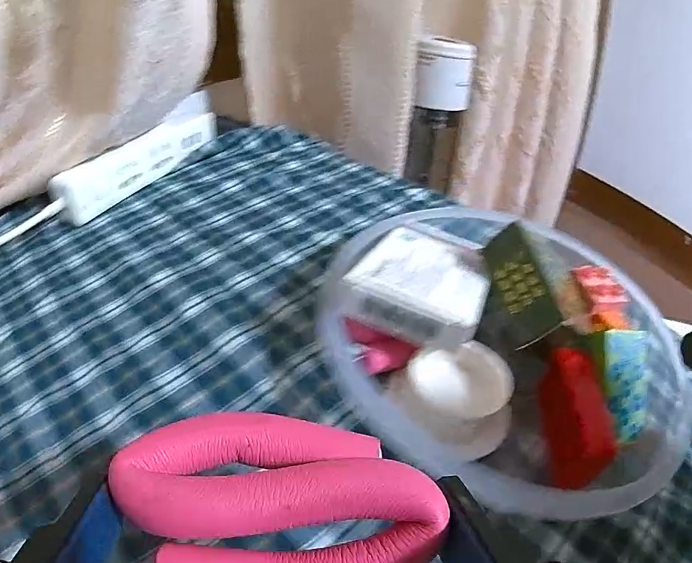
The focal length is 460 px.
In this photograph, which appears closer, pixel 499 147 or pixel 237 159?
pixel 237 159

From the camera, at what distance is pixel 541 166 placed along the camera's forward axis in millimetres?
1313

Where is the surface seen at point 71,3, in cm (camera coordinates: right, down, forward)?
(-24.3, -28.5, 32.0)

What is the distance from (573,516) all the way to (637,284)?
2.012 m

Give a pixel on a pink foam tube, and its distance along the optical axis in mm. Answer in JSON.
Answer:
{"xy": [272, 505], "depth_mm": 92}

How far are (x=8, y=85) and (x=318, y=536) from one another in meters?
0.448

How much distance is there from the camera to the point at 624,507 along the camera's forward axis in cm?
14.7

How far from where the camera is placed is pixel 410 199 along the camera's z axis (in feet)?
1.300

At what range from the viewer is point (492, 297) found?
0.237m

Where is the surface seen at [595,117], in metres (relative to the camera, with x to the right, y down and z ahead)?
(1.387, -0.935, 2.118)

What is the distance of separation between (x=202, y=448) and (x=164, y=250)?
24.3cm

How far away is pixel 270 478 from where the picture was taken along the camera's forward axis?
9.6 centimetres

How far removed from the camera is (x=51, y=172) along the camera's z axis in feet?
1.085

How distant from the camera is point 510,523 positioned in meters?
0.173

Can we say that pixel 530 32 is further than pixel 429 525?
Yes

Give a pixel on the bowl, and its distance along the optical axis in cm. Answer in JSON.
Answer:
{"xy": [634, 498], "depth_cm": 14.9}

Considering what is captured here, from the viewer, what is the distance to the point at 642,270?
184.0 cm

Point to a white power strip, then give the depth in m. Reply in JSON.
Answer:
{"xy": [139, 165], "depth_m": 0.384}

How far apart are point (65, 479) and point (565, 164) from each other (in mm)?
1506

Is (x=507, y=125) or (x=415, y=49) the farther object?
(x=507, y=125)
